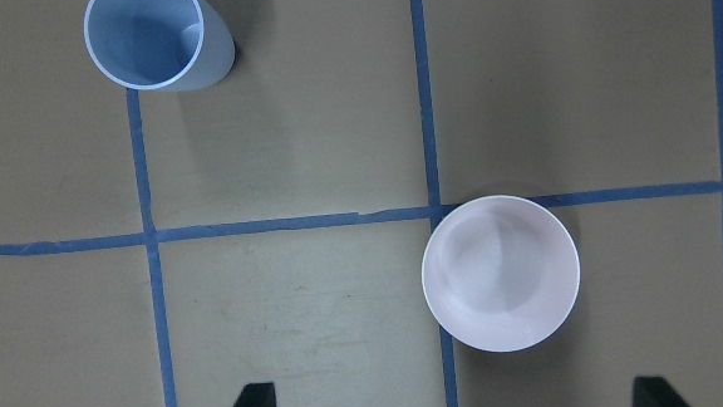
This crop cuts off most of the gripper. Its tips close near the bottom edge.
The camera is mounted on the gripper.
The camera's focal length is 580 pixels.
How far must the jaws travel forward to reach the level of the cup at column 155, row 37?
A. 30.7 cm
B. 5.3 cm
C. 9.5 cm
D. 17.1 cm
A. 30.7 cm
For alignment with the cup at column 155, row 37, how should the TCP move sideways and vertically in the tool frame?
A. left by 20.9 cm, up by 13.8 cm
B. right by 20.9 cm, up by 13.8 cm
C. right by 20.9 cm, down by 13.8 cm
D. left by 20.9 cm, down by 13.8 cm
A. left by 20.9 cm, up by 13.8 cm
